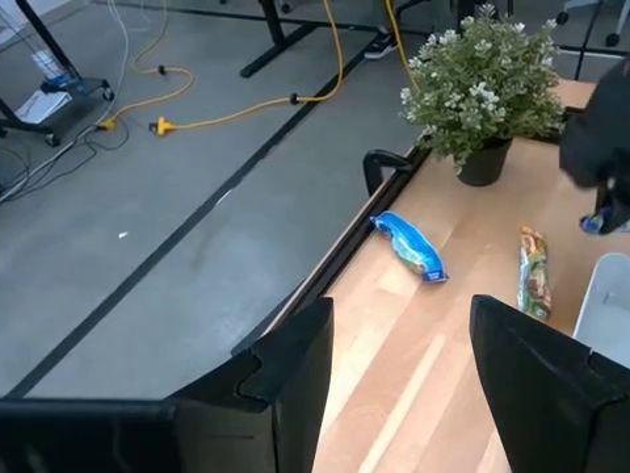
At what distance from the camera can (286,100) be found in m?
2.66

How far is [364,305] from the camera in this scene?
0.53 m

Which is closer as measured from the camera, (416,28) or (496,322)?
(496,322)

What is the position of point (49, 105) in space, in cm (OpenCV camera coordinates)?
(-178.7, -88.1, 301.8)

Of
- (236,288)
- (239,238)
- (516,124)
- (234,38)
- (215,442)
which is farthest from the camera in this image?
(234,38)

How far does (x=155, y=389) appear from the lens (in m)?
1.50

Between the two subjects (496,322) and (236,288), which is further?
(236,288)

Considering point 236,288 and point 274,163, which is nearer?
point 236,288

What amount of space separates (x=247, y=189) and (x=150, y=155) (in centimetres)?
79.0

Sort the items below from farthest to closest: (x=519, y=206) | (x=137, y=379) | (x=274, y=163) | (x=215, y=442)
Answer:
(x=274, y=163), (x=137, y=379), (x=519, y=206), (x=215, y=442)

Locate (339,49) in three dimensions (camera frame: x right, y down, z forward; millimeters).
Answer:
(173, -1305, 2966)

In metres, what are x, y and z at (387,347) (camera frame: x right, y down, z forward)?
(0.084, 0.128, 0.482)

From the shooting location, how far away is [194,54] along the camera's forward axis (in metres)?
3.43

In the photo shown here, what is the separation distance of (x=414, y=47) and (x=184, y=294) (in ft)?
6.89

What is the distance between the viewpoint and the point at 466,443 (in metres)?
0.40

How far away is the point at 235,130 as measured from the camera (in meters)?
2.55

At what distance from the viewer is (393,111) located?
2333 millimetres

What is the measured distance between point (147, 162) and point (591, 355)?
8.801 feet

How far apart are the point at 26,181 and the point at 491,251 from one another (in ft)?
9.48

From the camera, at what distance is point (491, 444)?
0.39 m

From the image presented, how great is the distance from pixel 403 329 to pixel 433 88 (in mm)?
296

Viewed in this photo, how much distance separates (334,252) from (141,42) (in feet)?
13.06

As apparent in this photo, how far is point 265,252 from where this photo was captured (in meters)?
1.82
